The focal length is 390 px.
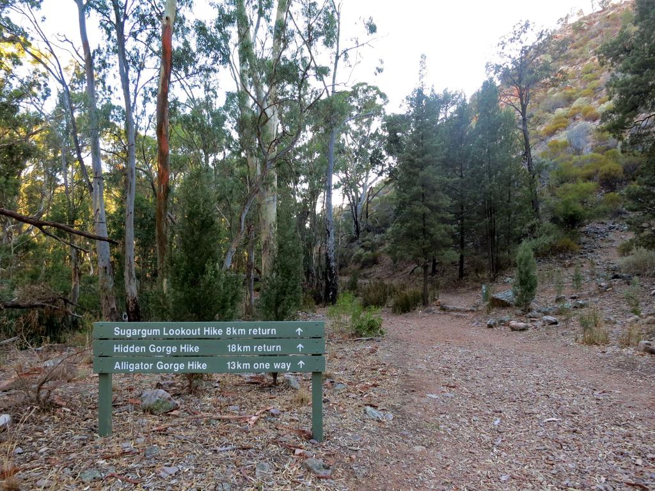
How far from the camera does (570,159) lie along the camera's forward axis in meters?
21.8

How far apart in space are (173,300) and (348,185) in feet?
82.6

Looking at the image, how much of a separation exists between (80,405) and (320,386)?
2550 millimetres

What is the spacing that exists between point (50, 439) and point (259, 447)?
5.48ft

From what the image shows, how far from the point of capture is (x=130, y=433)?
3.20 metres

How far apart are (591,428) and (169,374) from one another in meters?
5.28

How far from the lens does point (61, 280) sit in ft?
50.6

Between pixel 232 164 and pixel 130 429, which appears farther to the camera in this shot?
pixel 232 164

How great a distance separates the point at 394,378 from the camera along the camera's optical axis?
550cm

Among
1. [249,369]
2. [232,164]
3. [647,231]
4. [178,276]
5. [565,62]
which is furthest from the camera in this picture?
[565,62]

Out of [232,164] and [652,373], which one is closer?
[652,373]

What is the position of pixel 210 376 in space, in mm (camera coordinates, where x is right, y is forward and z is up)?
(-1601, 5281, -1802)

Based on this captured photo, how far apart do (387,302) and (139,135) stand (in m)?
12.5

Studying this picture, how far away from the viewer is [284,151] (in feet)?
36.3

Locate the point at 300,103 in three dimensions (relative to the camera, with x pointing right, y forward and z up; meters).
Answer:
(-0.83, 11.73, 4.31)

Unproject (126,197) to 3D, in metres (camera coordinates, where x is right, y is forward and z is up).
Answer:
(-6.06, 11.64, 1.46)

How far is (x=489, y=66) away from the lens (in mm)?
19812

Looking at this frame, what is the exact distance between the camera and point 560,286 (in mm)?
11484

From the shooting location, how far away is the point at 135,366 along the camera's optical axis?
10.5 feet

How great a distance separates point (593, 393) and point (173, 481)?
4.83 metres

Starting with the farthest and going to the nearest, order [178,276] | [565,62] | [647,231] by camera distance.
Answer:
[565,62], [647,231], [178,276]

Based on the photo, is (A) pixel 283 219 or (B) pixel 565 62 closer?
(A) pixel 283 219

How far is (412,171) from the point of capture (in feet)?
48.7
